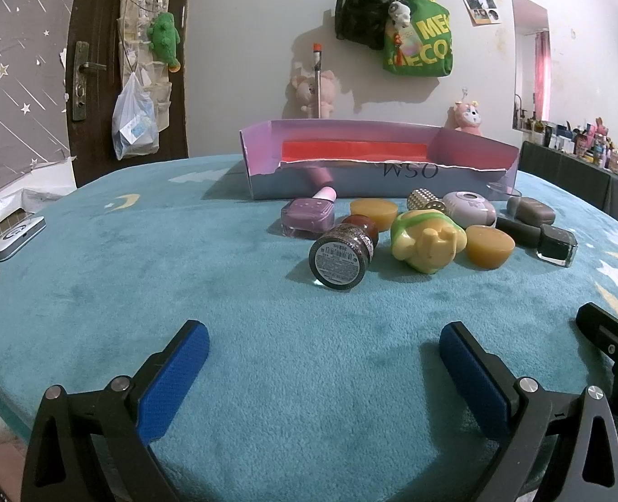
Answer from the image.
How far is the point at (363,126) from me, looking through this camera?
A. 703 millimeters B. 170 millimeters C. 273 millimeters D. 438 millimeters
D. 438 millimeters
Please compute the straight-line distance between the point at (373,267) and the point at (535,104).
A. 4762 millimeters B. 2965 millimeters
A. 4762 millimeters
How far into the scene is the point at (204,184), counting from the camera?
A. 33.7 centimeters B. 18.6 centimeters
A. 33.7 centimeters
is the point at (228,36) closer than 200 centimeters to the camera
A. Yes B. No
A. Yes
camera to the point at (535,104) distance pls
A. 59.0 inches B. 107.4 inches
B. 107.4 inches
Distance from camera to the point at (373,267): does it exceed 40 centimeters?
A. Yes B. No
B. No
